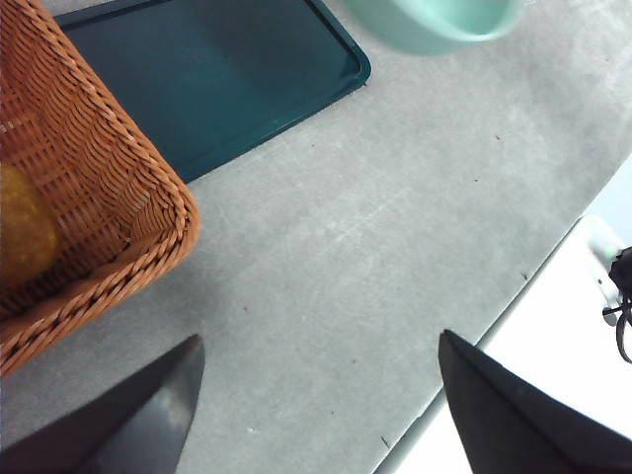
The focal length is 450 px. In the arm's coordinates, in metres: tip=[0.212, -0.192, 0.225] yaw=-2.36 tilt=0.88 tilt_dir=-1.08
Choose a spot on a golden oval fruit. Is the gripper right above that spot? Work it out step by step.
Golden oval fruit: at (23, 235)
Spot straight below the gripper: (224, 416)
Gap right in the image ≈ -0.124 m
Gap up in the image ≈ 0.082 m
Image right, in the arm's axes = (cos(yaw), sin(yaw)) = (cos(-2.36), sin(-2.36)) = (-0.710, -0.704)
Image up, in the arm's axes = (-sin(yaw), cos(yaw)) = (0.704, -0.710)
Move = gap right × image right + gap up × image up = -0.124 × (-0.710, -0.704) + 0.082 × (0.704, -0.710) = (0.146, 0.029) m
Target = tip + move = (0.212, -0.192) + (0.146, 0.029) = (0.358, -0.163) m
Distance to move = √(0.146² + 0.029²) = 0.149 m
Lined up (within 0.02 m)? 0.149 ≥ 0.02, so no
